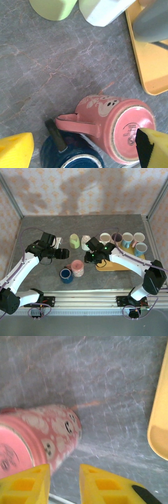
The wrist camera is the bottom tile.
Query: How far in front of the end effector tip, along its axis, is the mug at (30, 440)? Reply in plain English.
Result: Counting only the direction the gripper points, the mug at (30, 440) is ahead of the jaw tips by 3.0 cm.
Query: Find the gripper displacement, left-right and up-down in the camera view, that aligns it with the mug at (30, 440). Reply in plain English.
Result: The sideways and vertical offset from the gripper's axis to the mug at (30, 440) is 3.1 cm left and 0.3 cm up.
